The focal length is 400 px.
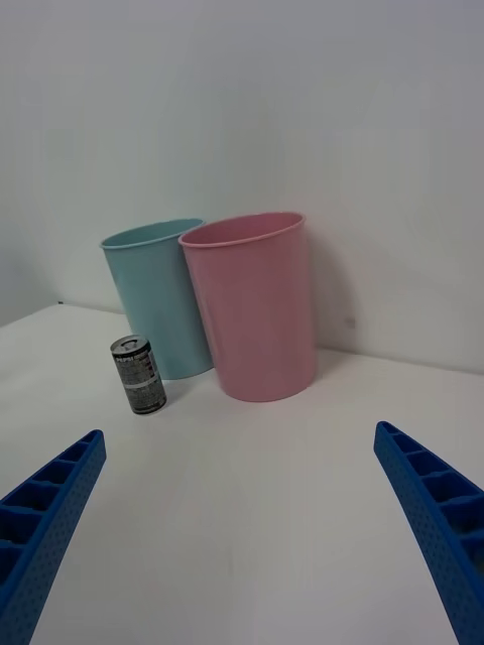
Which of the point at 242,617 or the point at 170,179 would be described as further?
the point at 170,179

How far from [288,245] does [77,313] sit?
2.414 ft

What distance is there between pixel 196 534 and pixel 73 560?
116mm

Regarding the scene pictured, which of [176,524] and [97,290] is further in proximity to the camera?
[97,290]

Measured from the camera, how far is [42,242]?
41.08 inches

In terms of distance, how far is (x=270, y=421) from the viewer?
1.622 ft

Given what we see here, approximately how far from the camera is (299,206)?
0.554 m

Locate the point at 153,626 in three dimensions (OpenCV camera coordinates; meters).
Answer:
(-0.064, 0.229, 0.297)

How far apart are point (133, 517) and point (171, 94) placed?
0.583m

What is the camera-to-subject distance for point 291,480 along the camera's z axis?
1.325 feet

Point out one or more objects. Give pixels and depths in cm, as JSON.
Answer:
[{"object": "blue bin", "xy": [162, 296], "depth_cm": 56.8}, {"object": "pink bin", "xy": [256, 302], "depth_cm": 47.0}, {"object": "can", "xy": [138, 375], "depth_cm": 52.7}]

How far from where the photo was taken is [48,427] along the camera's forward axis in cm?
56.9

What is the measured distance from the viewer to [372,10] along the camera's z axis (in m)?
0.406

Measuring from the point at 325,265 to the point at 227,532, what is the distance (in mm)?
373

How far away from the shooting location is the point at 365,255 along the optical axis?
1.734 ft

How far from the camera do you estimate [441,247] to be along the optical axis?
1.537 ft

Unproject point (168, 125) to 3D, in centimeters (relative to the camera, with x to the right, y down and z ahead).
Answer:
(-11.0, -31.9, 62.8)

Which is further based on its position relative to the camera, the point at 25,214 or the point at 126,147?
the point at 25,214
